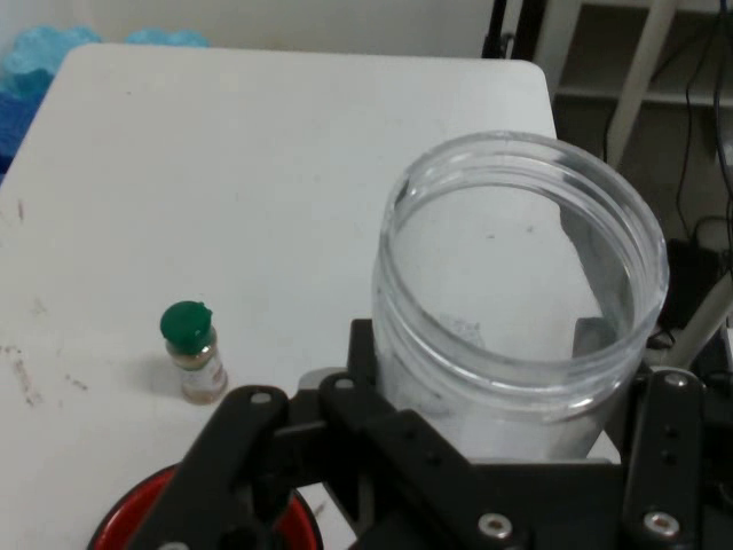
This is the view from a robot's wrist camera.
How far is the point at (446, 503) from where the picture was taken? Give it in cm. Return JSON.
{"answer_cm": 9.9}
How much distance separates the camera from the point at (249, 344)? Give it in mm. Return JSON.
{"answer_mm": 617}
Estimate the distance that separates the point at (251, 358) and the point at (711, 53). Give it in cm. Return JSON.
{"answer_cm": 119.4}
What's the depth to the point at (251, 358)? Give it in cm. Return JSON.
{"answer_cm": 60.9}
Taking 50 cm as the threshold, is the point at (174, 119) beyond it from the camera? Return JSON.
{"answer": true}
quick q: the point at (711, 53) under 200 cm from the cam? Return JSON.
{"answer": true}
